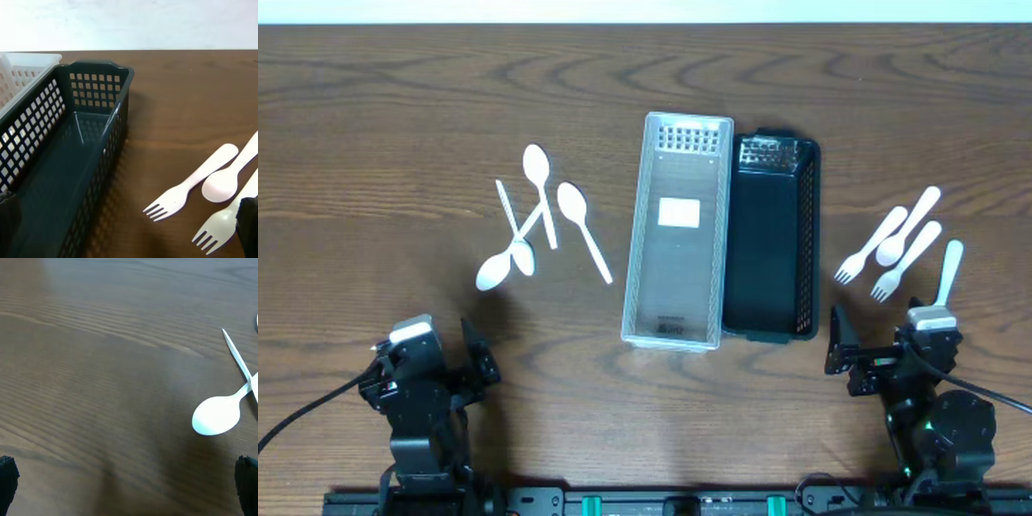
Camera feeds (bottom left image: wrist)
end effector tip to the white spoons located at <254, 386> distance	210 mm
